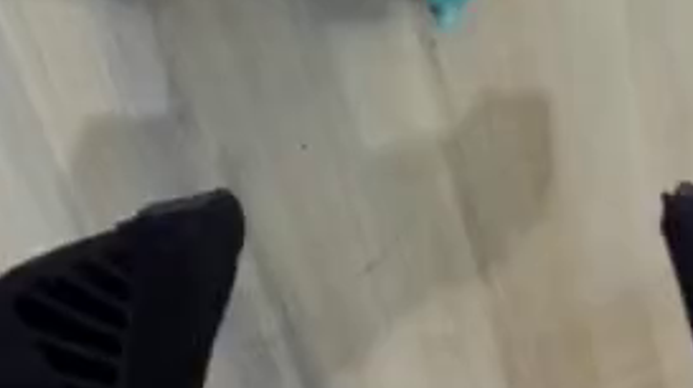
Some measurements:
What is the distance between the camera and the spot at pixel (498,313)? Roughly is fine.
About 0.42 m.
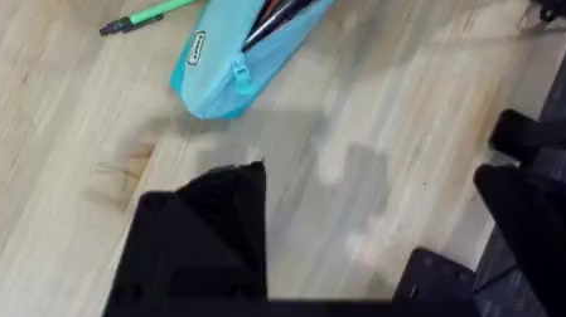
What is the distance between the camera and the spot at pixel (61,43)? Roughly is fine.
About 0.45 m.
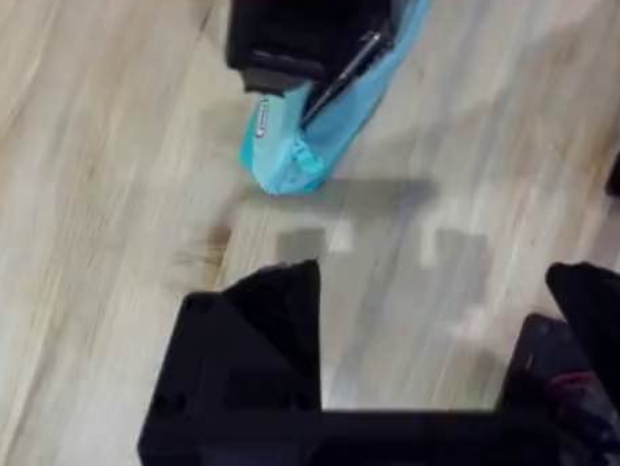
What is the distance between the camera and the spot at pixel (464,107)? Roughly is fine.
About 0.47 m.
